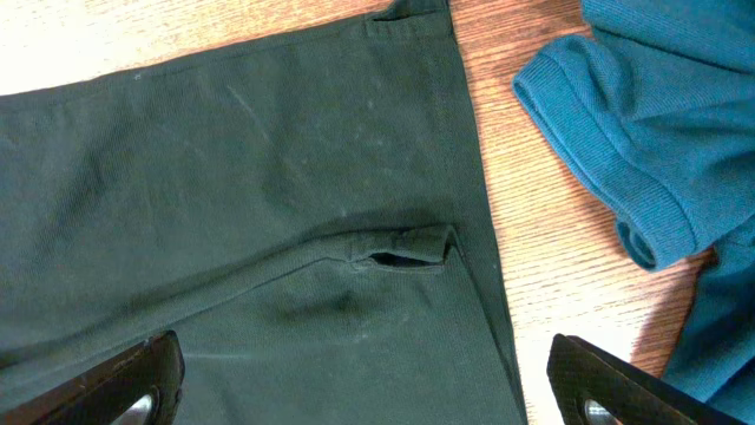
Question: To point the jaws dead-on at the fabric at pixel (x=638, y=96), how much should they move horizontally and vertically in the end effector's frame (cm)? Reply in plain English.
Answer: Aligning the claw with the fabric at pixel (x=638, y=96) in the gripper frame takes 12.3 cm to the right and 4.6 cm up.

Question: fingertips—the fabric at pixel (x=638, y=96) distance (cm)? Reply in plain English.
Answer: The fingertips are 17.3 cm from the fabric at pixel (x=638, y=96).

